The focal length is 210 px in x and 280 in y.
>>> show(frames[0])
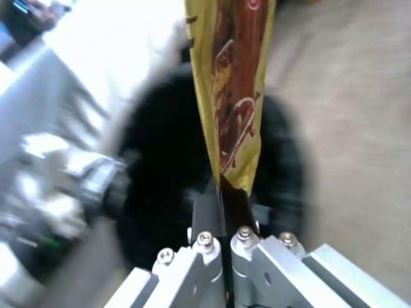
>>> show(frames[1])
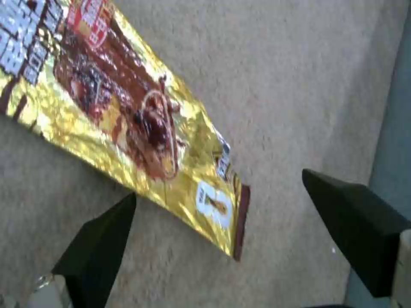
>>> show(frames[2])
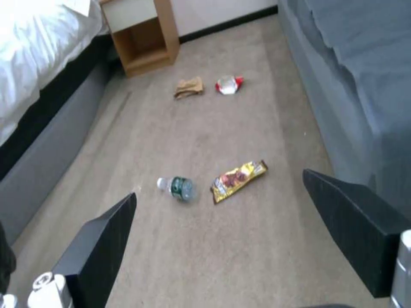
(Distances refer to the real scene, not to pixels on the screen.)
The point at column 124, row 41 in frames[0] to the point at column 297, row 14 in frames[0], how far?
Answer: 884 mm
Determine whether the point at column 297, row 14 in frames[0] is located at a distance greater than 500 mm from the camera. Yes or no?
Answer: yes
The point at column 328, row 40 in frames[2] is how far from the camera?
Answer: 525 mm
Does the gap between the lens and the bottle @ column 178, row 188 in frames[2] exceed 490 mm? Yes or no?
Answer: yes
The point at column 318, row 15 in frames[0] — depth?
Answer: 937 mm
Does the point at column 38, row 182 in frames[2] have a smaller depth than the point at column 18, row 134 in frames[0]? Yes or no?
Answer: no
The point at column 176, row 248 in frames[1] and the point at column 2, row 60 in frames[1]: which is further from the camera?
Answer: the point at column 176, row 248 in frames[1]
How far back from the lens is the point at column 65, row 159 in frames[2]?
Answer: 1101 mm
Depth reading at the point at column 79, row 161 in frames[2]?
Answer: 1127 mm
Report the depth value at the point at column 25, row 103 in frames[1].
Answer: 99 mm
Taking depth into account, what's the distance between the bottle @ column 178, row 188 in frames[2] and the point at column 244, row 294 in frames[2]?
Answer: 324 mm
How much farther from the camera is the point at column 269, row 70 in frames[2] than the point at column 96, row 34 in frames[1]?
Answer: 1022 mm
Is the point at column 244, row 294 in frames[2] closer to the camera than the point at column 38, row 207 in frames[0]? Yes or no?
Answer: no
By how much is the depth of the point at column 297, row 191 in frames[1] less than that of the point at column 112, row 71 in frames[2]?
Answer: 1643 mm
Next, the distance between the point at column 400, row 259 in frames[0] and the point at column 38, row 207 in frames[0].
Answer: 545 mm
